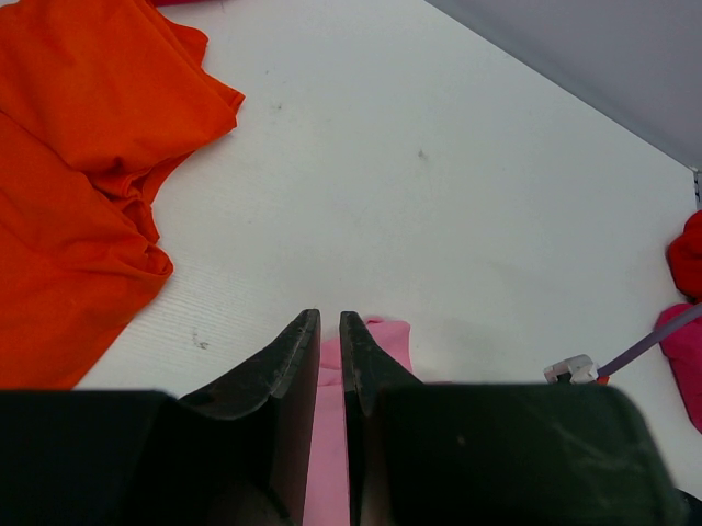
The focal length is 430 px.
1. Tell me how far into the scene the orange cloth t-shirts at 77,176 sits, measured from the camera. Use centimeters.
33.2 cm
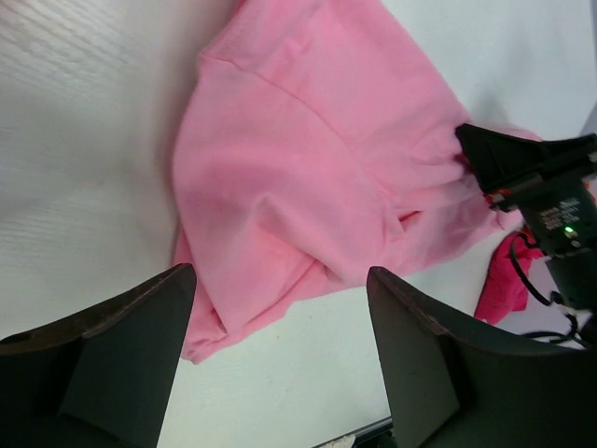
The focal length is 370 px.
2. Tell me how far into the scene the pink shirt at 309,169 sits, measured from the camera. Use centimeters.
24.2 cm
